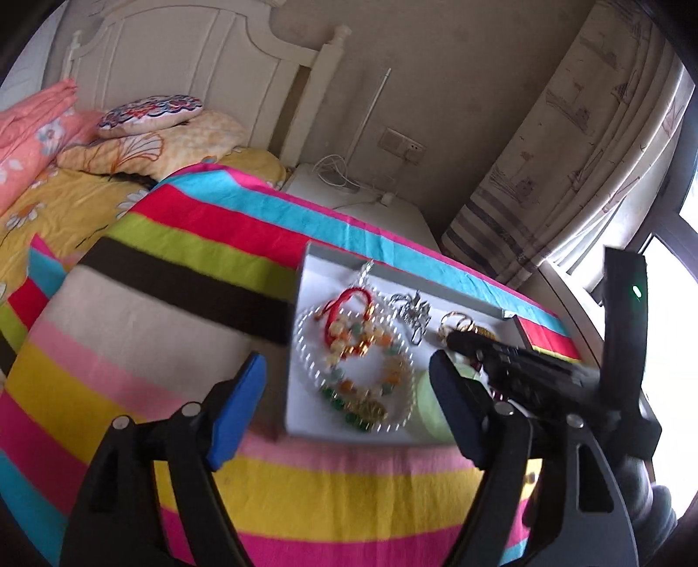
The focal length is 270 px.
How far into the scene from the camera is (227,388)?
3.25 inches

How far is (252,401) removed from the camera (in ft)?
0.310

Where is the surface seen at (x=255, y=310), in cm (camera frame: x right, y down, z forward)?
(-7.0, 1.8, 19.7)

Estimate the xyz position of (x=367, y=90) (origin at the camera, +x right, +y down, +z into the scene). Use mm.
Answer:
(70, -696, 764)

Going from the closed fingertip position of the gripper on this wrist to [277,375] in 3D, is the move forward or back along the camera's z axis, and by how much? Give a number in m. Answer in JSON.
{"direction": "forward", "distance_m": 0.036}

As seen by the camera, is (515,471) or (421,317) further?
(421,317)

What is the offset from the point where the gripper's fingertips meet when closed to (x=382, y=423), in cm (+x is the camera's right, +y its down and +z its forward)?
(2.4, 5.6, 3.2)

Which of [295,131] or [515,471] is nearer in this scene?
[515,471]

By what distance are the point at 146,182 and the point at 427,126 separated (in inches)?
36.99

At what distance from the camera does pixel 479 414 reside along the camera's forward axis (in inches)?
2.75

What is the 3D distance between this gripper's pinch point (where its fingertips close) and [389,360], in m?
0.088

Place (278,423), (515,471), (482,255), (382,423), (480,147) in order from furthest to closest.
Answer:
(480,147) > (482,255) > (382,423) > (278,423) > (515,471)

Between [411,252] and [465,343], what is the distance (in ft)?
0.694

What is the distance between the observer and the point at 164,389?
0.406ft

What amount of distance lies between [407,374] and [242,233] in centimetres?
20.6

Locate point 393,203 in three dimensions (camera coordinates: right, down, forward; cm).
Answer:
(17.1, -30.9, 94.7)

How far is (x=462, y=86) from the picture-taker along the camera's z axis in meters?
0.721

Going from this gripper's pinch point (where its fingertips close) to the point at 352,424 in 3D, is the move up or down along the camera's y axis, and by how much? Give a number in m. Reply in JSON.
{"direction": "down", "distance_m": 0.053}

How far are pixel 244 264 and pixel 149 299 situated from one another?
0.092m

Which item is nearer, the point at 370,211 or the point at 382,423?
the point at 382,423

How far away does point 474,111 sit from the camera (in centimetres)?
78.2

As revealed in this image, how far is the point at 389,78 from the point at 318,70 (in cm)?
25.3

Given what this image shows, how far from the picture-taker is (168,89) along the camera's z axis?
64.9 cm

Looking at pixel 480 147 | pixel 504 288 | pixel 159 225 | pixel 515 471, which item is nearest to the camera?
pixel 515 471

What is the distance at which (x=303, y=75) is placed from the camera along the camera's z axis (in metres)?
0.701

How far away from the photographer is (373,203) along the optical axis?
85.5cm

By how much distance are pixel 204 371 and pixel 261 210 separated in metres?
0.213
